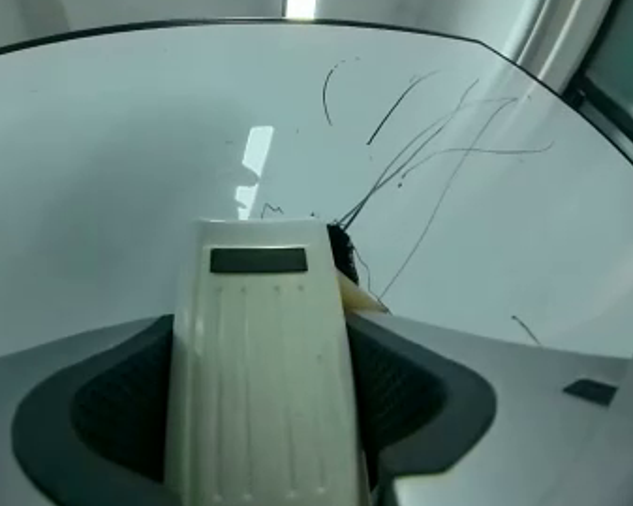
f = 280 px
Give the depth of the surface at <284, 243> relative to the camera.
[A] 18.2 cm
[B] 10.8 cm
B
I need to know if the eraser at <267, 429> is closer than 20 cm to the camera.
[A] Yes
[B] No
A
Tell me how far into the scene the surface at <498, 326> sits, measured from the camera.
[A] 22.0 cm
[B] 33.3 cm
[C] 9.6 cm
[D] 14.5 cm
D
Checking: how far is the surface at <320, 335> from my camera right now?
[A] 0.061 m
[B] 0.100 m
B
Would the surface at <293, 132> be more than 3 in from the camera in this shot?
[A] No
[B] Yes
B
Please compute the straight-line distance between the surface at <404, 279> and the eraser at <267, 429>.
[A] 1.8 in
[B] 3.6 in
B
